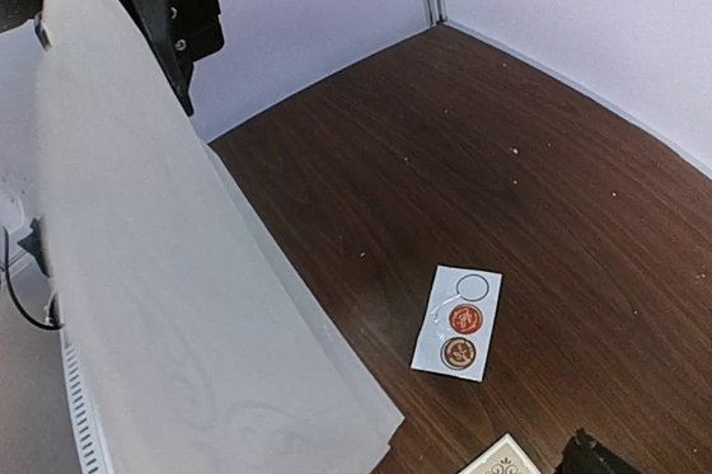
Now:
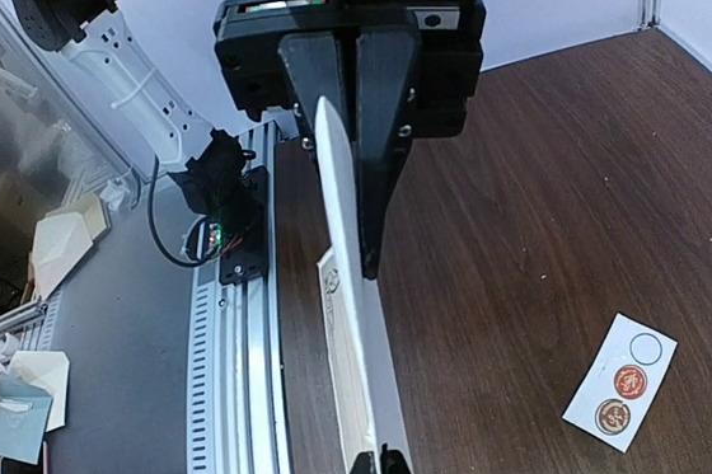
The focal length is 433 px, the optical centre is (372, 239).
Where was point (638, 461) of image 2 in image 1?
[497, 385]
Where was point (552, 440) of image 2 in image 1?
[408, 390]
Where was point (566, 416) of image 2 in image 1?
[414, 365]
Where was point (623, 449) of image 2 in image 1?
[478, 378]
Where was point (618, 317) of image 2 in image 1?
[439, 268]
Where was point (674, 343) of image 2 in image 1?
[499, 276]
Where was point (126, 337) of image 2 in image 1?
[13, 415]
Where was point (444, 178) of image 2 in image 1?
[261, 196]
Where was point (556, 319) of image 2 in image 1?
[382, 286]
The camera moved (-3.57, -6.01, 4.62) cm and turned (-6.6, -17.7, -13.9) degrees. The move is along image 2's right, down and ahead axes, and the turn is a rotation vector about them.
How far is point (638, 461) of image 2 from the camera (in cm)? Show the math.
Same point in image 1: (497, 385)
Lens distortion: too large to triangulate
Depth by eye ≈ 28.3 cm
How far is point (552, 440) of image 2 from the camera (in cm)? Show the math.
Same point in image 1: (408, 390)
Lens distortion: too large to triangulate
Depth by eye ≈ 32.1 cm
